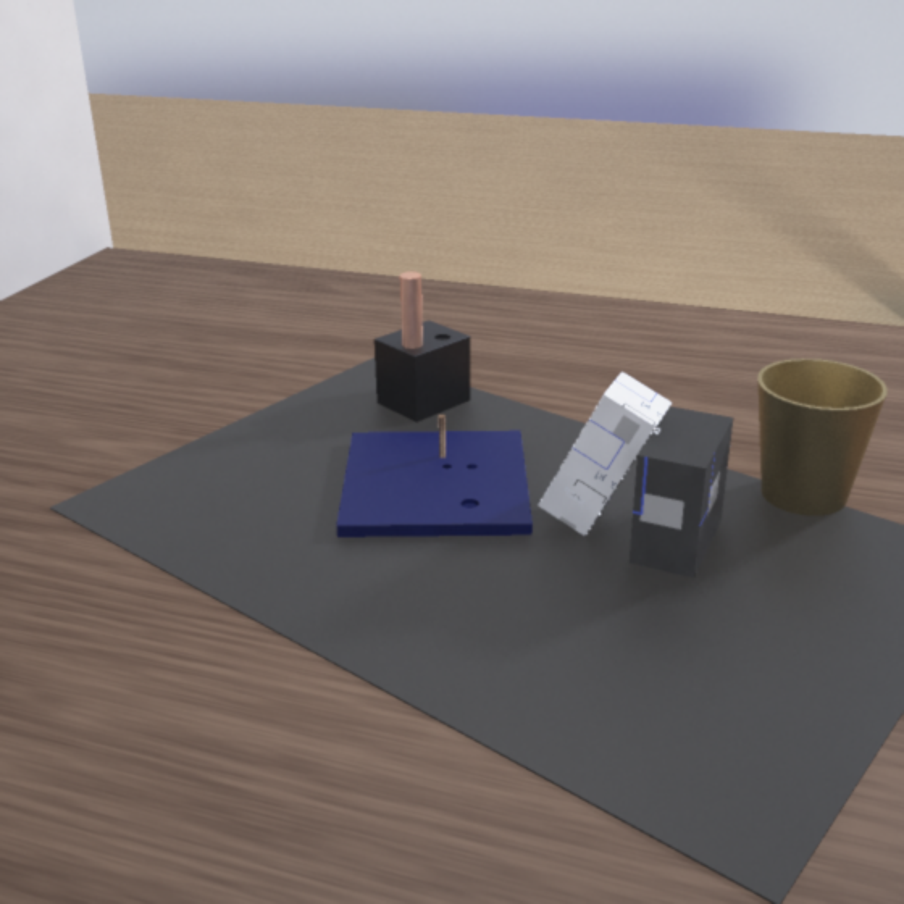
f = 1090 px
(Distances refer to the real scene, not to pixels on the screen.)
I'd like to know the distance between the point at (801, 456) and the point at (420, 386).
331 mm
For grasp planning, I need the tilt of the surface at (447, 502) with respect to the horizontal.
0°
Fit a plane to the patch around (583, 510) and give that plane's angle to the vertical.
0°
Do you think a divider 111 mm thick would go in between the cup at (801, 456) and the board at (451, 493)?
Yes
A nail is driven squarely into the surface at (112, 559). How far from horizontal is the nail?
90°
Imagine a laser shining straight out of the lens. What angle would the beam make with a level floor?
28°
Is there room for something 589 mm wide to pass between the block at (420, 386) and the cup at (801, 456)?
No
